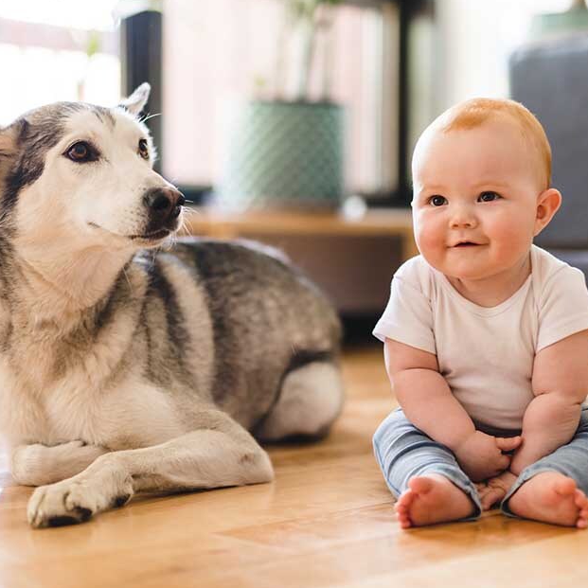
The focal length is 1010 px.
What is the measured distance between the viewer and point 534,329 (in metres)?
1.53

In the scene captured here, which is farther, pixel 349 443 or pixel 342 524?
pixel 349 443

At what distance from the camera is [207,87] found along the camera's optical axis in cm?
436

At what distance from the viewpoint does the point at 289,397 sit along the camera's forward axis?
2127 mm

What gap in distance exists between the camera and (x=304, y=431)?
7.00 ft

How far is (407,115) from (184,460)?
141 inches

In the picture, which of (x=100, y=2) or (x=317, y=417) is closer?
(x=317, y=417)

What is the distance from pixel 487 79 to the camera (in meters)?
4.59

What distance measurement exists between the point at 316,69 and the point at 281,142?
983mm

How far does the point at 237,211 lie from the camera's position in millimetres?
3815

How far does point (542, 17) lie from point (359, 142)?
1512mm

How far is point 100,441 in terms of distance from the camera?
167cm

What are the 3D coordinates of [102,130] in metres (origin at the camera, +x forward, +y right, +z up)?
(1.70, -0.32, 0.28)

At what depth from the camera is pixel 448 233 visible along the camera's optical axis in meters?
1.49

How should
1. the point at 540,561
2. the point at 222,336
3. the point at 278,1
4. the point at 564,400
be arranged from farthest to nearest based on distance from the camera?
the point at 278,1 > the point at 222,336 > the point at 564,400 > the point at 540,561

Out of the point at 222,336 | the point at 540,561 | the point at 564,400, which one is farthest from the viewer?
the point at 222,336

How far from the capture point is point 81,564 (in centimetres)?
122

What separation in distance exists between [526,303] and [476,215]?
168 millimetres

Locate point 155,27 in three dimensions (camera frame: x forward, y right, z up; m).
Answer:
(3.98, -0.55, 1.06)

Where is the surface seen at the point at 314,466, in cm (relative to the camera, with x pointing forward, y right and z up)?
(188, 4, -32)

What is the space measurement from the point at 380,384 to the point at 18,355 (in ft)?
4.93

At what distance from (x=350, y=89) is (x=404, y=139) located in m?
0.36

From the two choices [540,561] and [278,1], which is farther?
[278,1]
